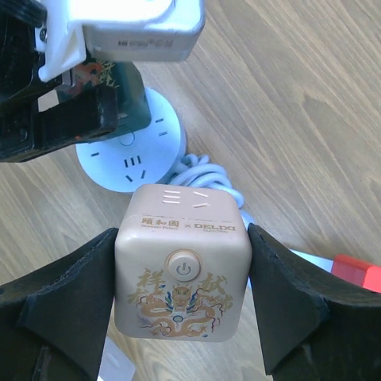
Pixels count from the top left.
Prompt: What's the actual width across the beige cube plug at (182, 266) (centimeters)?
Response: Just about 5.4 centimeters.

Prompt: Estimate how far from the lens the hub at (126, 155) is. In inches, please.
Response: Depth: 11.1 inches.

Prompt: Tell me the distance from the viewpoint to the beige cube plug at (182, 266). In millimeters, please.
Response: 123 millimeters.

